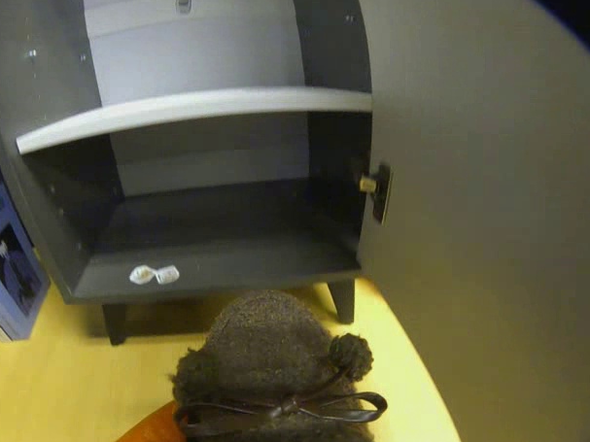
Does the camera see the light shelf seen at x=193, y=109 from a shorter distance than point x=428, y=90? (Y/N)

N

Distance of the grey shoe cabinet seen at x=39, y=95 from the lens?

24.7 cm

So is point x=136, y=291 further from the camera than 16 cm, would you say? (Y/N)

Y

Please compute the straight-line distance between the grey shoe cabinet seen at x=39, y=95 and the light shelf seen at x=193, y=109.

19.9 cm

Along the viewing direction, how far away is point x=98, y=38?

36.9 cm

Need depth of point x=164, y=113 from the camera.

24.0 cm

